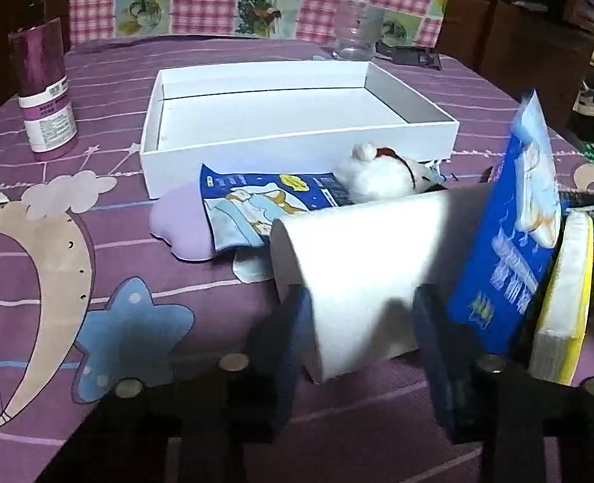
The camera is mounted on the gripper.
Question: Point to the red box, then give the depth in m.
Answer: no red box visible

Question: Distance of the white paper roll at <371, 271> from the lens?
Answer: 0.153 meters

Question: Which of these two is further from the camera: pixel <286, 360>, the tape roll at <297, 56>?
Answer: not in this picture

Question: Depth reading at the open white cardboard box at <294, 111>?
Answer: 0.393 meters

